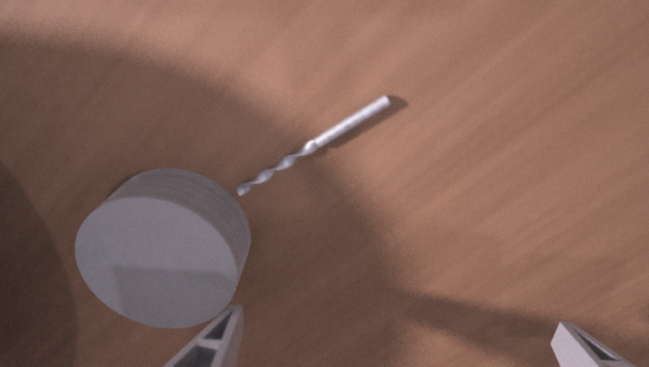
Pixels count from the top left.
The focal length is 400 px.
Q: So how far away from us is the cap at (164, 248) in this picture?
a) 4.1in
b) 7.4in
c) 1.2in
d) 2.3in
A: a)
Q: I'm trying to tell which is farther from the camera, pixel (164, 185) or pixel (619, 274).
a) pixel (164, 185)
b) pixel (619, 274)
A: b)
Q: Give the depth of pixel (484, 165) relative to the camera.
a) 4.3in
b) 2.0in
c) 9.4in
d) 20.5in
A: a)
Q: depth from camera for pixel (309, 131)
a) 2.3in
b) 4.2in
A: b)
Q: From the camera's point of view, is pixel (585, 245) more than 3in away?
a) Yes
b) No
A: a)
Q: Please tell me the depth of pixel (360, 219) as seen from the camera.
a) 4.7in
b) 17.7in
c) 7.3in
d) 11.4in
A: a)
Q: How far from the camera would you say pixel (632, 211) is?
a) 3.1in
b) 4.5in
c) 6.5in
A: b)
